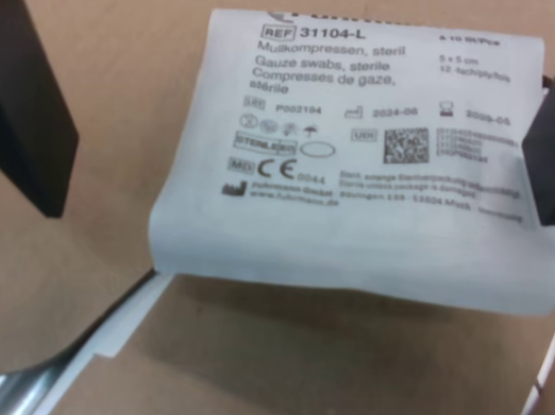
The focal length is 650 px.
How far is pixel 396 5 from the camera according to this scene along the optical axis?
0.17 m

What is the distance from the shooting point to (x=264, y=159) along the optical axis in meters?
0.12

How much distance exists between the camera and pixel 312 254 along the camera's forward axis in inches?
4.30

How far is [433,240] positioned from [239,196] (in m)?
0.03

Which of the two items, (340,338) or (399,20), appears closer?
(340,338)

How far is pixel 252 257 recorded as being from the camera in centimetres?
11.0

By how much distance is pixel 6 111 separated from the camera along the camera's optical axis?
9.2cm

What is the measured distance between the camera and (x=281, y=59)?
0.430 ft

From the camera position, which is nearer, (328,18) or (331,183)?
(331,183)

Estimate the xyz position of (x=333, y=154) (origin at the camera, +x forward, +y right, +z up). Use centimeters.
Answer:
(11.9, 1.0, 1.0)

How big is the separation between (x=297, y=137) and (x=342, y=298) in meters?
0.04

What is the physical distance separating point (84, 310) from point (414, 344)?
0.07 meters

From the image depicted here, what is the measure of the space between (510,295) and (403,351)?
2.9 cm

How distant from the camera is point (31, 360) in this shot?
131 millimetres

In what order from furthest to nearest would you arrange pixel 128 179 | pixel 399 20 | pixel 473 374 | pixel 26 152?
1. pixel 399 20
2. pixel 128 179
3. pixel 473 374
4. pixel 26 152

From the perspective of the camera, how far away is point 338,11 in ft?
0.57

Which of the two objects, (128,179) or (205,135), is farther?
(128,179)

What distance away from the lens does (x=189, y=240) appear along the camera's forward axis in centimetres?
11.1

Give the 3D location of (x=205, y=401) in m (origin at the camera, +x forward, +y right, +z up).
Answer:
(0.126, -0.014, -0.037)

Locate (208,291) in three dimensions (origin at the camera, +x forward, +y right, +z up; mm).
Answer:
(137, -14, -18)

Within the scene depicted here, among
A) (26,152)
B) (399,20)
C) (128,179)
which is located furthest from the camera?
(399,20)

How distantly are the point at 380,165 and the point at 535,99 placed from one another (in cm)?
3.5
